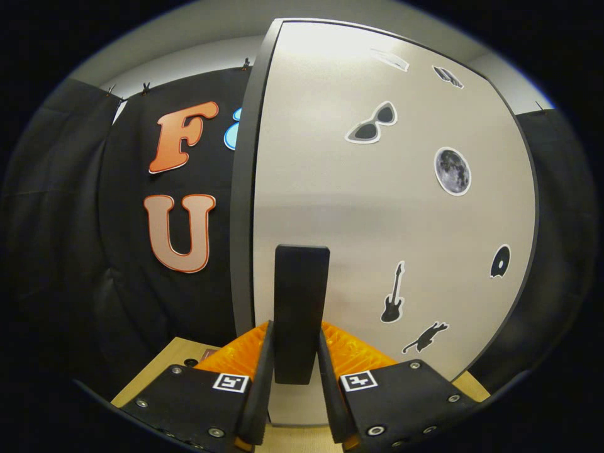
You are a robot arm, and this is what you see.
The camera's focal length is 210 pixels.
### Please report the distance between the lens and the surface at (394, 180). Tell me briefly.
The surface at (394, 180) sits about 13.3 cm away.

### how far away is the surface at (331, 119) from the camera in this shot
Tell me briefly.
The depth is 12.9 cm.

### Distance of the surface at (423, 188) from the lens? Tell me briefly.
13.3 cm from the camera.

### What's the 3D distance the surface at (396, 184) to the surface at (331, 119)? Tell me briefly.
I get 7.2 cm.

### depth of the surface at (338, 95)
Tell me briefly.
The camera is 12.7 cm from the surface at (338, 95).

